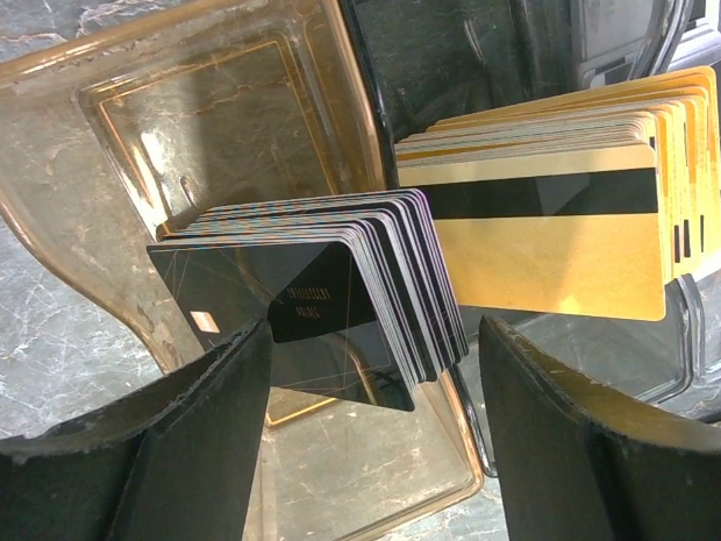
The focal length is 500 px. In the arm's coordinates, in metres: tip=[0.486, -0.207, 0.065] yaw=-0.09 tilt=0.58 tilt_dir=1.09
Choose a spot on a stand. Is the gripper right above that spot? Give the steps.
Stand: pixel (31, 134)
Spot straight below the gripper: (375, 326)
Error right in the picture ≈ -0.096 m
Error up in the picture ≈ 0.055 m
Picture right, in the arm's axes = (cos(yaw), sin(yaw)) = (cos(-0.09), sin(-0.09)) = (0.996, -0.090)
Picture up, in the arm's axes = (-sin(yaw), cos(yaw)) = (0.090, 0.996)
Move = error right × picture right + error up × picture up = -0.096 × (0.996, -0.090) + 0.055 × (0.090, 0.996) = (-0.091, 0.063) m
Target = tip + move = (0.486, -0.207) + (-0.091, 0.063) = (0.395, -0.144) m
Distance to move = √((-0.091)² + 0.063²) = 0.111 m
Lined up (within 0.02 m)? 0.111 ≥ 0.02, so no
